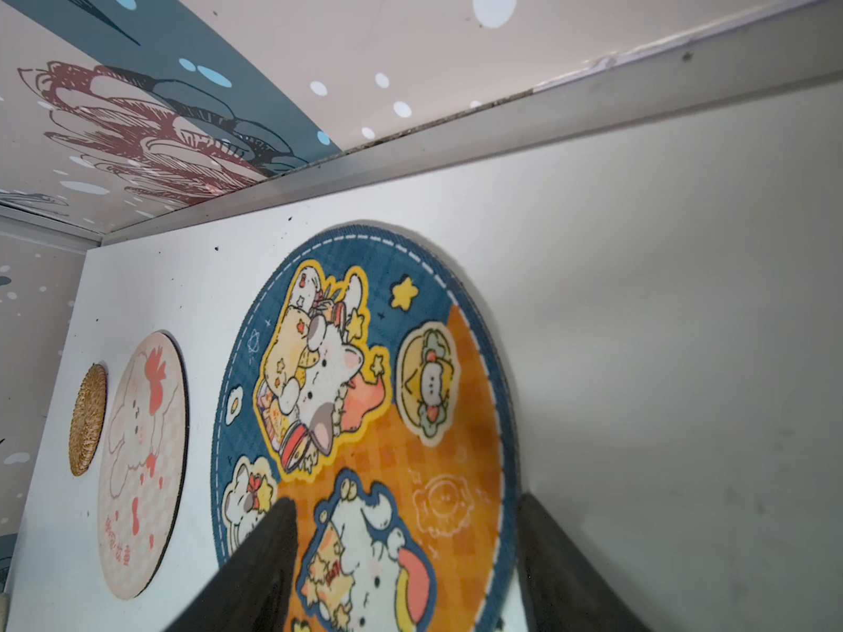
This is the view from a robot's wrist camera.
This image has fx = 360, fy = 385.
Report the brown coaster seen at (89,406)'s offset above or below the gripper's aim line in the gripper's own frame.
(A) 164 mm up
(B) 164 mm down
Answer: (B)
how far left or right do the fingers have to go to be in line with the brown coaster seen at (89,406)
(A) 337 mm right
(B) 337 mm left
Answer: (B)
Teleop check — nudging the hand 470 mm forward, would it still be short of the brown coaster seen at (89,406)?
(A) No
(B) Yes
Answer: (A)
